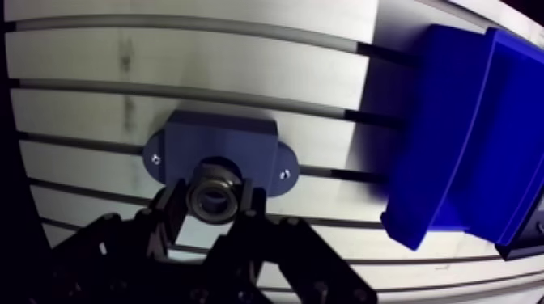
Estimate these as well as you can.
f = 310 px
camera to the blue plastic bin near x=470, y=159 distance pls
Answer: 23.3cm
